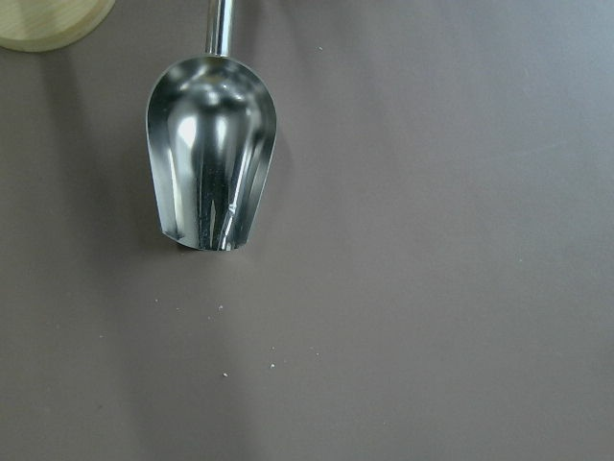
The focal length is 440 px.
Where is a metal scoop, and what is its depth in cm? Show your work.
Location: (212, 120)
Edge pixels: (147, 125), (275, 125)
Span in pixels = 275 - 147 = 128 px
True span ≈ 9.6 cm
Depth = focal length * true span / span in pixels = 440 * 9.6 / 128 = 33.0 cm
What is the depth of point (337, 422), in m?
0.37
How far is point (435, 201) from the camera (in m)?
0.37
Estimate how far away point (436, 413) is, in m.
0.37
